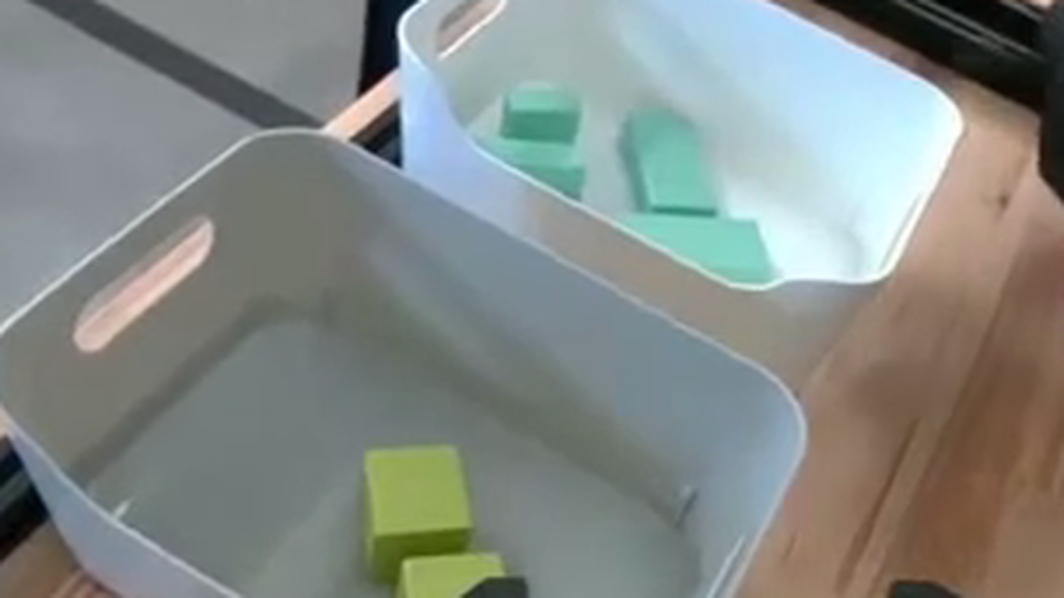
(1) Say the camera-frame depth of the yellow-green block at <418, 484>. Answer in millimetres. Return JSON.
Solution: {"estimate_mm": 350}
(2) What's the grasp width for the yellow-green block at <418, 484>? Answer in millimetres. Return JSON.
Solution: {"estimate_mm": 30}
